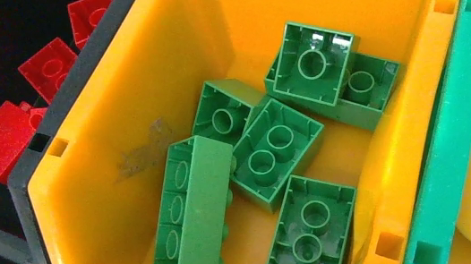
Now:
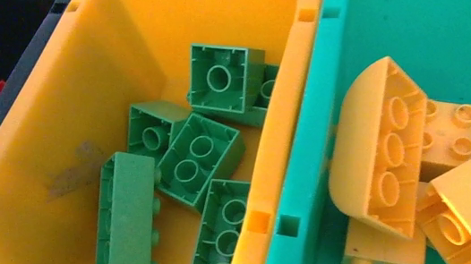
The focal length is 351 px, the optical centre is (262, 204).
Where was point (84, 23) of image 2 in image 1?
out of view
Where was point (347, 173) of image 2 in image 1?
out of view
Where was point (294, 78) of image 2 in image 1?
[429, 79]
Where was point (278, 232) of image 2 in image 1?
[415, 261]
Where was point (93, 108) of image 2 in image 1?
[169, 82]
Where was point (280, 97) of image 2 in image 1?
[413, 101]
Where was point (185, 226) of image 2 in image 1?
[250, 221]
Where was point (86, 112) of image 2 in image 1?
[162, 86]
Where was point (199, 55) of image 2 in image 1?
[291, 35]
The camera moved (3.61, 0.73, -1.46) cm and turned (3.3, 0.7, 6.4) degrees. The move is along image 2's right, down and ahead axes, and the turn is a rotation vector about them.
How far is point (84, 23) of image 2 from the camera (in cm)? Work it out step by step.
Match in image 1: out of view, so can't triangulate
Depth: about 16.4 cm
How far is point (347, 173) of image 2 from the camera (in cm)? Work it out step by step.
Match in image 1: out of view, so can't triangulate
Depth: about 12.5 cm
